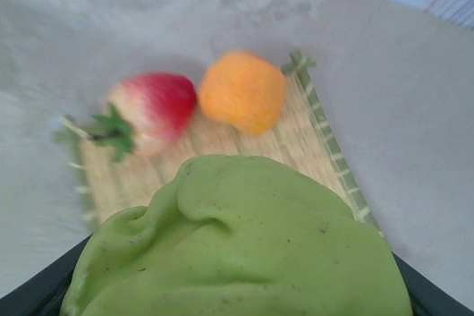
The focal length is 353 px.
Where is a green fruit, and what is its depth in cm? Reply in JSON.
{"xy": [239, 263], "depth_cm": 6.1}
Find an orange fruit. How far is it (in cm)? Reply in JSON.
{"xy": [243, 90], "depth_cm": 24.8}
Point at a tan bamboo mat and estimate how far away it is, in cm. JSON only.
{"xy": [315, 149], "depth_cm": 30.2}
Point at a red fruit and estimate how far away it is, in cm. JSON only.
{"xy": [154, 105], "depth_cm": 23.9}
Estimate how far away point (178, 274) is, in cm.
6.3
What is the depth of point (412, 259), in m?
0.291
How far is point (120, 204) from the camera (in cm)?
26.7
